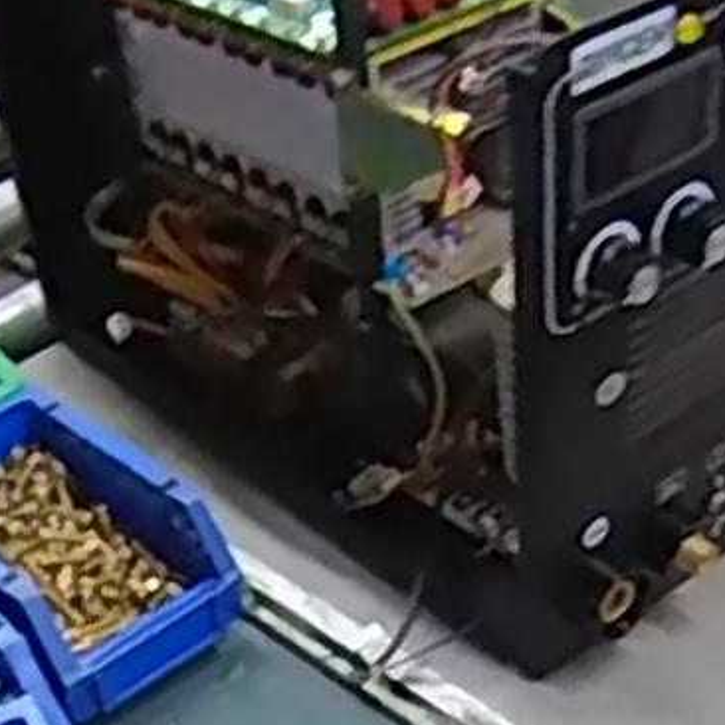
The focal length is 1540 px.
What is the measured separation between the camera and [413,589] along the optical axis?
29.22 inches

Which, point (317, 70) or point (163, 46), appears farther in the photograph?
point (163, 46)

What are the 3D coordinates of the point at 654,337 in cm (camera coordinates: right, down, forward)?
(12.0, -1.0, 64.0)

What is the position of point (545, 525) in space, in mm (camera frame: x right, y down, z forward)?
(80, 71, 670)

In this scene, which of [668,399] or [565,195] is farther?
[668,399]

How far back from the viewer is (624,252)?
597 millimetres

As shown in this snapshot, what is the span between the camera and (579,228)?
0.577 meters

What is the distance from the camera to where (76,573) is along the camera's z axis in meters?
0.706

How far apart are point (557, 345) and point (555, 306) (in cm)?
1.9

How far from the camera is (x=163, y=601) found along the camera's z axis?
0.699 meters

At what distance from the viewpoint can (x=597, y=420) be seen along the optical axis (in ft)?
2.075

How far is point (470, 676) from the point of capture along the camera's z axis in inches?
27.71

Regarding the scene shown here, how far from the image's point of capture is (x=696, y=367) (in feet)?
2.196

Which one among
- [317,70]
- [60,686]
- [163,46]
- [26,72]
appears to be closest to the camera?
[60,686]

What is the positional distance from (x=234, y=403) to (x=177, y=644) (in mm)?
245

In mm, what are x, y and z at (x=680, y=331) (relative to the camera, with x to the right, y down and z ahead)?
(133, -12, 650)

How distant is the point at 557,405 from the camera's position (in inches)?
24.52

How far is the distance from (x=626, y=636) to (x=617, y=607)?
0.130 feet

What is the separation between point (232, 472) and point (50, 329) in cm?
20.7

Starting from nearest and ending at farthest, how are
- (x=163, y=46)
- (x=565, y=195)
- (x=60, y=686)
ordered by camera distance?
1. (x=565, y=195)
2. (x=60, y=686)
3. (x=163, y=46)

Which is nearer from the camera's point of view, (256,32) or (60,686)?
(60,686)

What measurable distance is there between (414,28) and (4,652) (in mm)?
329

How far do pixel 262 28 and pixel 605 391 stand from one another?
237 millimetres
